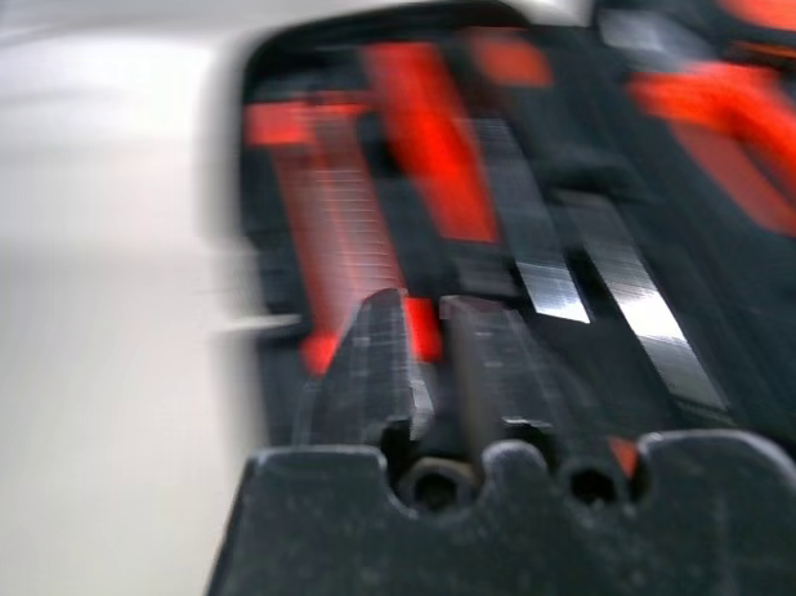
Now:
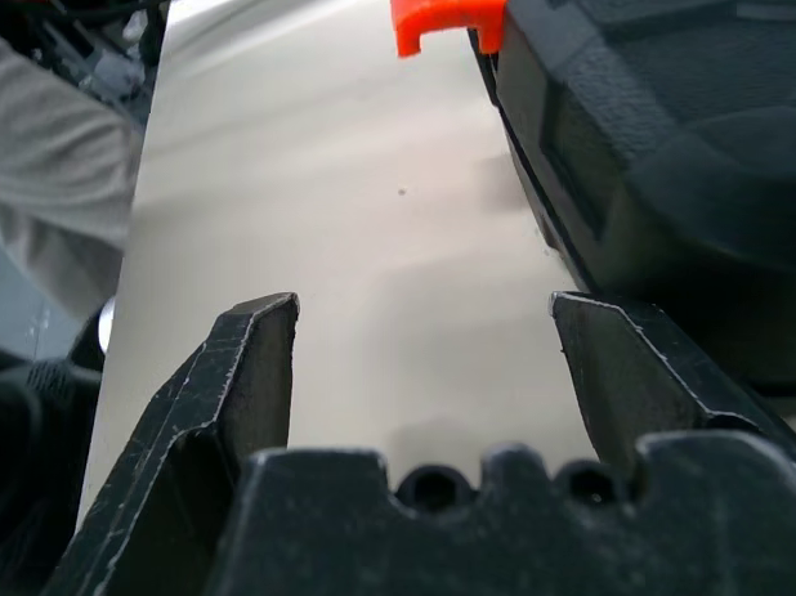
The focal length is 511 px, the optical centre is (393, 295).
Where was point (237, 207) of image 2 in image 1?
[35, 290]
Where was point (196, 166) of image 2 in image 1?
[4, 209]
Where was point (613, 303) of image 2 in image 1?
on the gripper
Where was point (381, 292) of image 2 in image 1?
[150, 463]
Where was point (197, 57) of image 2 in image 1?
[47, 35]
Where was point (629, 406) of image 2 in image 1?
on the gripper
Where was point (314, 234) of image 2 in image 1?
[105, 359]
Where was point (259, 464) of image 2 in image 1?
on the gripper
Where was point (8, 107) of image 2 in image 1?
out of view
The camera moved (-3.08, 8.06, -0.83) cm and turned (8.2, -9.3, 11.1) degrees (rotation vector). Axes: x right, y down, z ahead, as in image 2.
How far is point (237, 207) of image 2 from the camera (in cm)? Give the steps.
Match in image 1: (35, 290)
Lens distortion: small
With the camera's turn undone = (35, 290) rotated by (-8.2, 9.3, -11.1) degrees = (154, 417)
Parallax in y = 417 - 207 = 210 px
Pixels from centre = 417 - 295 = 122 px
Depth = (focal length × move down - pixels from centre × move ahead) / parallax = (511 × 8.06 - 122 × (-0.83)) / 210 = (4118.66 - (-101.26)) / 210 = 4219.92 / 210 = 20.1 cm
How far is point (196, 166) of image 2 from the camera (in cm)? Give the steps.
Match in image 1: (4, 209)
Lens distortion: small
With the camera's turn undone = (4, 209) rotated by (-8.2, 9.3, -11.1) degrees = (121, 348)
Parallax in y = 348 - 166 = 182 px
Pixels from centre = 348 - 295 = 53 px
Depth = (focal length × move down - pixels from centre × move ahead) / parallax = (511 × 8.06 - 53 × (-0.83)) / 182 = (4118.66 - (-43.99)) / 182 = 4162.65 / 182 = 22.9 cm
